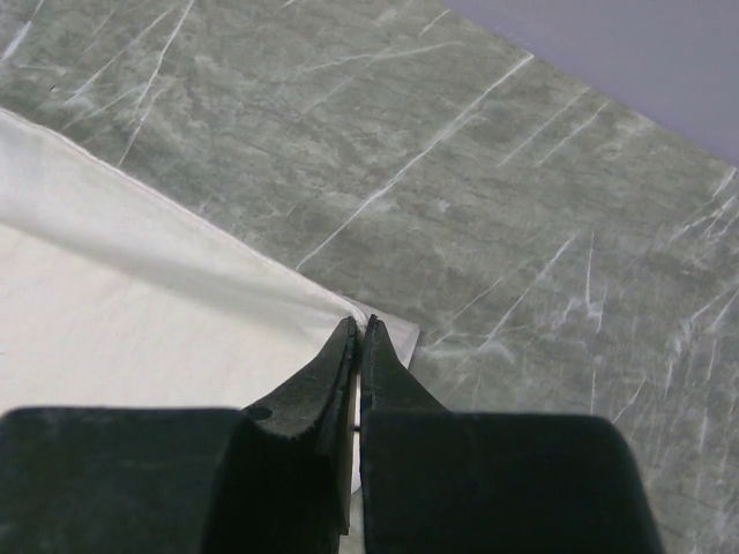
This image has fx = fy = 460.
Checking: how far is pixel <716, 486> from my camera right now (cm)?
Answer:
27.8cm
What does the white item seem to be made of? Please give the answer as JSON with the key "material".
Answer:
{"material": "fabric"}
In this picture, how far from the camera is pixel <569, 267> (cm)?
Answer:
29.8cm
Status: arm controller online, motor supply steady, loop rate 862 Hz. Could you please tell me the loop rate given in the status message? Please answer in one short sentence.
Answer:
The loop rate is 862 Hz.
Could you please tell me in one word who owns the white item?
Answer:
Unknown
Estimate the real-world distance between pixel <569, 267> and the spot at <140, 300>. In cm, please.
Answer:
27.7cm
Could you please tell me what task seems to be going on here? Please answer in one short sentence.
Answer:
The gripper seems to be folding or moving a white cloth.
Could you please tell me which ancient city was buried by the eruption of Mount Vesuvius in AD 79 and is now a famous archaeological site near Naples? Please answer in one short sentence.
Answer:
The city was Pompeii.
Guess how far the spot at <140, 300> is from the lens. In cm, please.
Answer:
28.4cm
